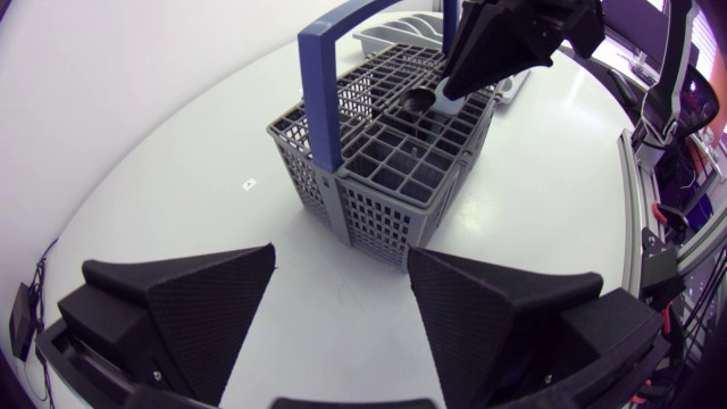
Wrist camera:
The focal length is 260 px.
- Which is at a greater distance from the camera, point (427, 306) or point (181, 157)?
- Point (181, 157) is further.
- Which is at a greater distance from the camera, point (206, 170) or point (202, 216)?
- Point (206, 170) is further.
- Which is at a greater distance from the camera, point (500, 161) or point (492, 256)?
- Point (500, 161) is further.
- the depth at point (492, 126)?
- About 357mm from the camera.
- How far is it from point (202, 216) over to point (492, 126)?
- ~445mm
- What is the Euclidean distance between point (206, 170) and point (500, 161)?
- Roughly 432mm.
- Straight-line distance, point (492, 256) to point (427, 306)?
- Straight line: 198mm.
